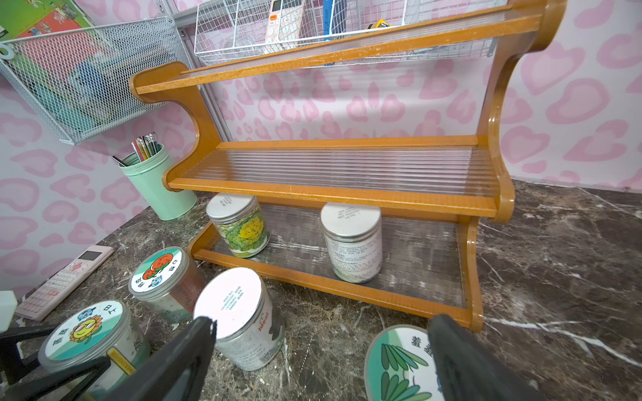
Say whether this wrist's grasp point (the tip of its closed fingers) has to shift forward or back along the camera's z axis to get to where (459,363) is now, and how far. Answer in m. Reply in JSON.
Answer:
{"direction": "back", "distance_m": 0.022}

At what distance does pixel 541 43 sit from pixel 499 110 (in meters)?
0.097

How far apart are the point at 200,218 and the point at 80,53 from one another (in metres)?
0.413

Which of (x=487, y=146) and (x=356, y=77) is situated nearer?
(x=487, y=146)

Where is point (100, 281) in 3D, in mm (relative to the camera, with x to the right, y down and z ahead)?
(-474, 162, 486)

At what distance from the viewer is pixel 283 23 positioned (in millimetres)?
456

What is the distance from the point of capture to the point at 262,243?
43.1 centimetres

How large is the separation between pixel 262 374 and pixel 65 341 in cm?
23.9

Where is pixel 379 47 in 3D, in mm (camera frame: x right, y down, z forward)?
(55, -129, 202)

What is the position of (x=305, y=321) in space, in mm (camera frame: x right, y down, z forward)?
(-19, 169, 337)

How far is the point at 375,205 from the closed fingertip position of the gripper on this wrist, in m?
0.186

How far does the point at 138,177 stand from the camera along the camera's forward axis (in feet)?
1.731

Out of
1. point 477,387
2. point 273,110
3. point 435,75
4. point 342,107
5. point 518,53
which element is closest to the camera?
point 477,387

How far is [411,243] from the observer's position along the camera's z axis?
39.7cm

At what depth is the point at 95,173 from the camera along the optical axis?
607mm

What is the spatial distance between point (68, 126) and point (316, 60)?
597mm

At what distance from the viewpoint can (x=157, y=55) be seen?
23.31 inches

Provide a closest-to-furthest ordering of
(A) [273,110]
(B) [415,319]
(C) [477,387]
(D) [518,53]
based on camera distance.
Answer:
(C) [477,387] < (D) [518,53] < (B) [415,319] < (A) [273,110]

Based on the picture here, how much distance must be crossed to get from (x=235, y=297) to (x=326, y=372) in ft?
0.480

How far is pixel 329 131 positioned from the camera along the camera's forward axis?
0.652 metres

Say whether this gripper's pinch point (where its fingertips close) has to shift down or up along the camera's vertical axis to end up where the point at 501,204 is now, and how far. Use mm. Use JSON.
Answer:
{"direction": "up", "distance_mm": 48}

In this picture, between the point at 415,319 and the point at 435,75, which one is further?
the point at 435,75

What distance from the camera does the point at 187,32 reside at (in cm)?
65.4

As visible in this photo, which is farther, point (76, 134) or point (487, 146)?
point (76, 134)

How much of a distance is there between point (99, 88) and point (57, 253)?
0.407m

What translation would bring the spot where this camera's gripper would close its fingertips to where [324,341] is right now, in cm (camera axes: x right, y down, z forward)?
(0.8, 13.2, 21.7)

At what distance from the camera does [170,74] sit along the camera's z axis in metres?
0.381
